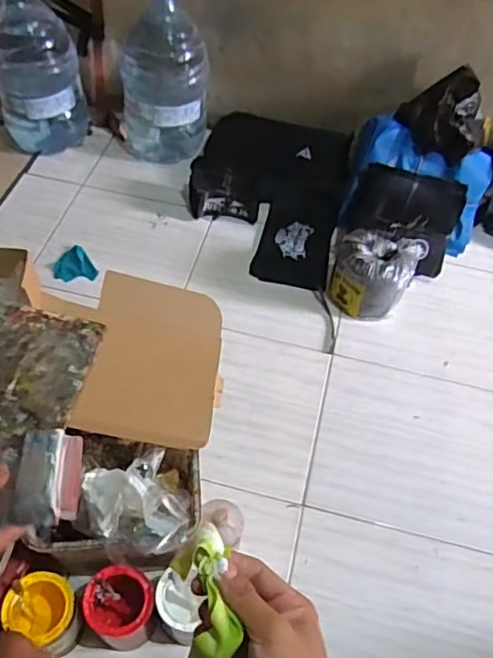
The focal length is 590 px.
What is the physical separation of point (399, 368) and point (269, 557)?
0.564m

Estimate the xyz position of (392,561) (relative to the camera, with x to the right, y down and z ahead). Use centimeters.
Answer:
(27.6, 44.1, 110.9)

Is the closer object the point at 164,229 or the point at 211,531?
the point at 211,531

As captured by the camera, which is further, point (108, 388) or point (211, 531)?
point (108, 388)

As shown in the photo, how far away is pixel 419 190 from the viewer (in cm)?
149.1

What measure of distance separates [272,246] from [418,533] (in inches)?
31.76

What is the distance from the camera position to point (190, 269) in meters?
1.537

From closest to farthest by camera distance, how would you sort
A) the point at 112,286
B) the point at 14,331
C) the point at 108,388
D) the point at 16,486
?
the point at 16,486 → the point at 14,331 → the point at 108,388 → the point at 112,286

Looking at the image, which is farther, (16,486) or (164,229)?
(164,229)

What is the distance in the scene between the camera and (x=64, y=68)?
162.9 centimetres

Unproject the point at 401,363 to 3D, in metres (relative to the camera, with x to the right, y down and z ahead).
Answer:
(0.367, 0.083, 1.417)

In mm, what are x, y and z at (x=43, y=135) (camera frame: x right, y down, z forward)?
(-617, -585, 1833)

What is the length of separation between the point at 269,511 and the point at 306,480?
10.2cm

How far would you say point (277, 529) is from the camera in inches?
44.79

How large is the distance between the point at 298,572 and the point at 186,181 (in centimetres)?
111.3

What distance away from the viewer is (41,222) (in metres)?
1.612

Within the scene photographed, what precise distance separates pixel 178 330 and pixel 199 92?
0.861 m

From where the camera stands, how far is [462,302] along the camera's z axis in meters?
1.512

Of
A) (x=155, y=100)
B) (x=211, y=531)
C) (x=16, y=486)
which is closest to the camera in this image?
(x=211, y=531)

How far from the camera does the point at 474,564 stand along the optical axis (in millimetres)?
1116

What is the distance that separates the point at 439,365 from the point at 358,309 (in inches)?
9.12

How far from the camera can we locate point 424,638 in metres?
1.024

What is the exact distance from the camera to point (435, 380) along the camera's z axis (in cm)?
139.7
